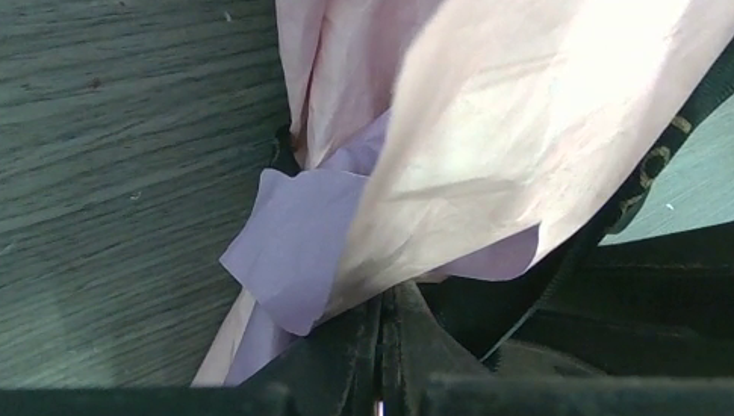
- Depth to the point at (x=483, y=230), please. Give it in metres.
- Roughly 0.116 m.
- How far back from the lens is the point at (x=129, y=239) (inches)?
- Roughly 5.6 in.
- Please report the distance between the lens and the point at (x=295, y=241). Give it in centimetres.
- Roughly 11.4 cm.
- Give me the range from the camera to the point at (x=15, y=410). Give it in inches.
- Roughly 1.3 in.
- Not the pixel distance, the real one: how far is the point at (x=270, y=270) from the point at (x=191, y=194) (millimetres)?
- Roughly 42 mm.
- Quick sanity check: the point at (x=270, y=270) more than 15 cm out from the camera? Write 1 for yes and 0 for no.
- 0
